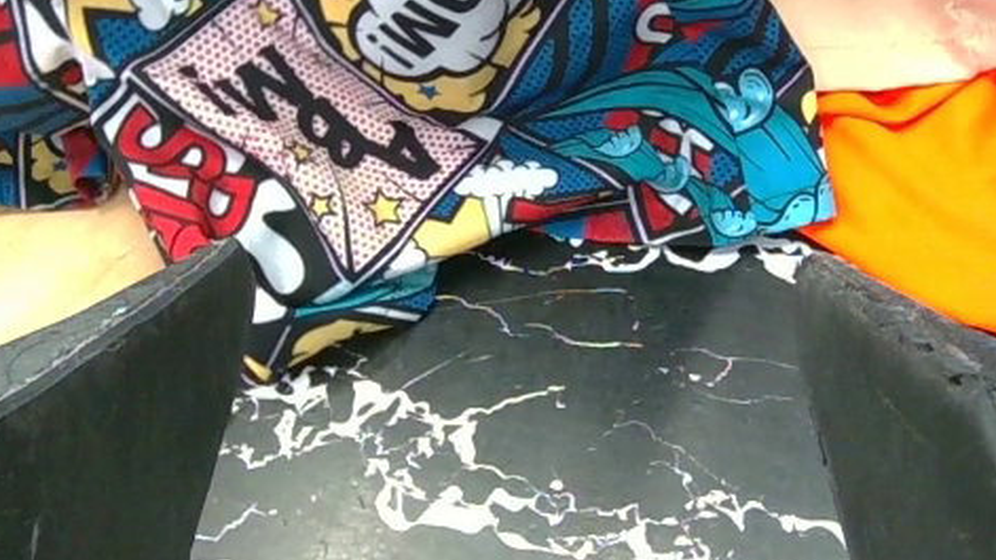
Q: To center the gripper on the orange cloth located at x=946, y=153, go left or right?
A: Right
Q: how far forward must the claw go to be level with the orange cloth
A: 19.7 cm
